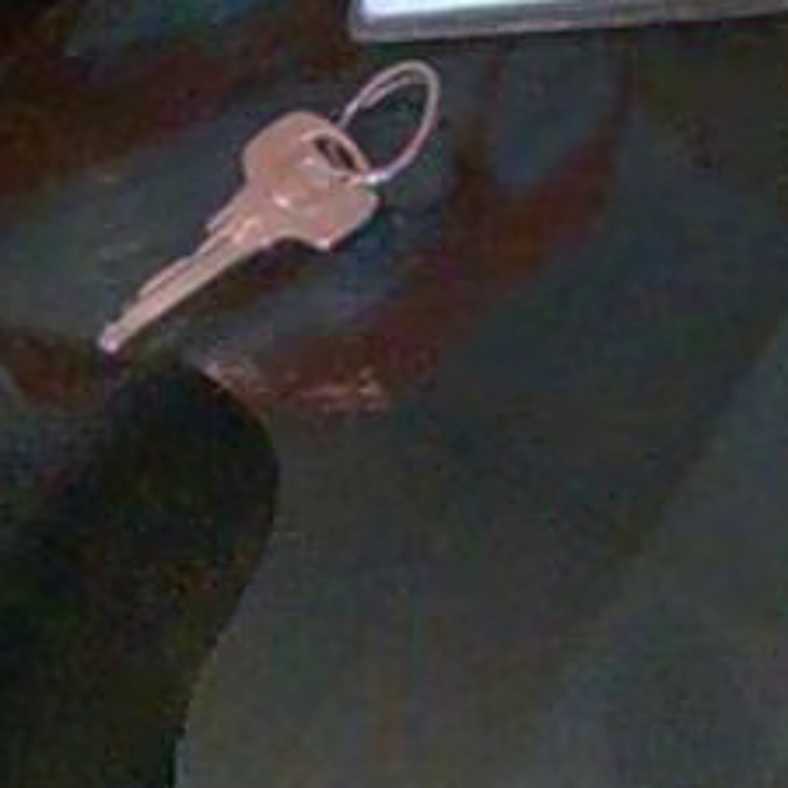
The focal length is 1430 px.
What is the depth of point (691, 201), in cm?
22.2
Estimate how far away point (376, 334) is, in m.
0.222
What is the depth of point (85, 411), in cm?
8.7
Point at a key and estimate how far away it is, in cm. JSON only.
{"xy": [309, 194], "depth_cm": 23.7}
